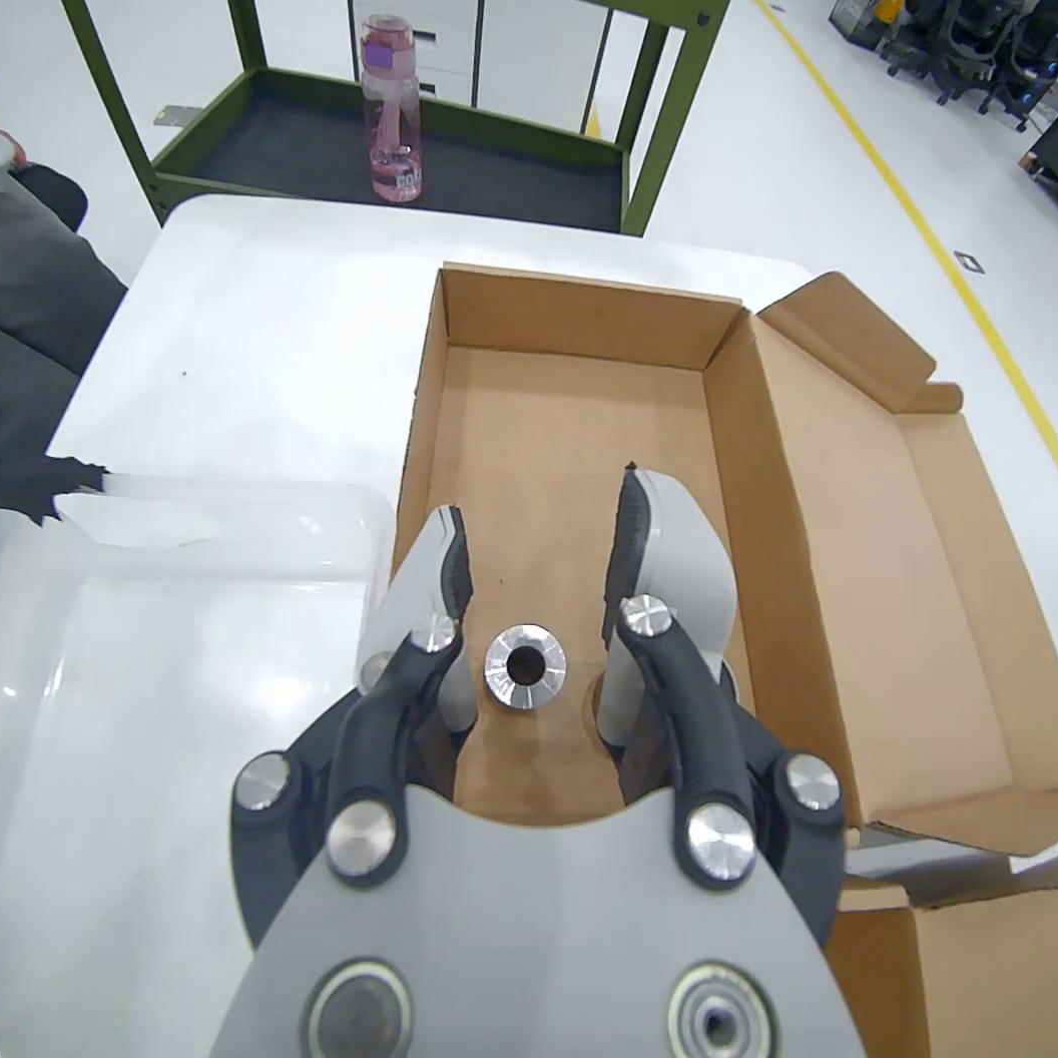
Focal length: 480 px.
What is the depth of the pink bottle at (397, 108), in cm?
65.8
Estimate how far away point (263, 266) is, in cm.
37.9
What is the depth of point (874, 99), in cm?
240.3
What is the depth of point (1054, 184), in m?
2.39
